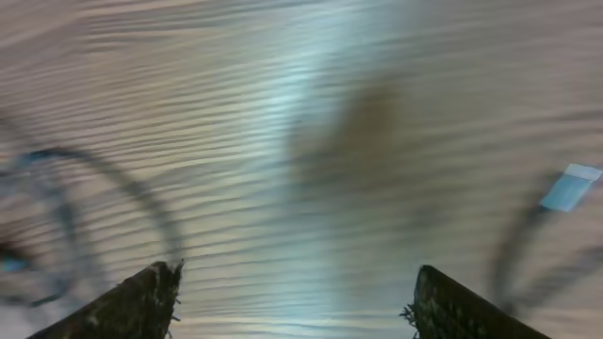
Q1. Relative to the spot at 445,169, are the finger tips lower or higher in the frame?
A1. lower

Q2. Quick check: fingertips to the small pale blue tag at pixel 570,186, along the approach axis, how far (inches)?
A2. 3.1 inches

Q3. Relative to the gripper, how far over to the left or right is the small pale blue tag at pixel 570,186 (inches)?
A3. right: 6.0 inches

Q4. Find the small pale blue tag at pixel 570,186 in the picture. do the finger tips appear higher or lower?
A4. lower

